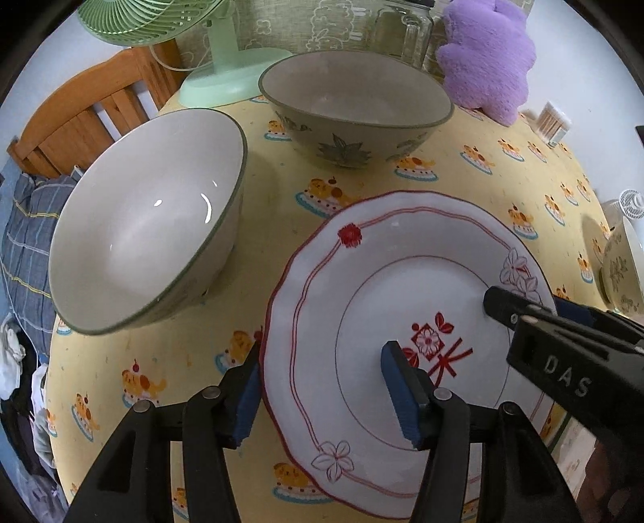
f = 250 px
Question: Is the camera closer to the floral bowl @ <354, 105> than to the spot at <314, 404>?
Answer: No

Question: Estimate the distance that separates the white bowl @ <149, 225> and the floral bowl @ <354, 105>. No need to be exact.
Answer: Best guess: 180 millimetres.

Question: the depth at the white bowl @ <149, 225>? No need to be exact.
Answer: Roughly 139 millimetres.

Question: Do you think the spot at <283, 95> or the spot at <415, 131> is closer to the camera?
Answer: The closer one is the spot at <415, 131>.

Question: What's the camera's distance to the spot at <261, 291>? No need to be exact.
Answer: Somewhere near 140 millimetres.

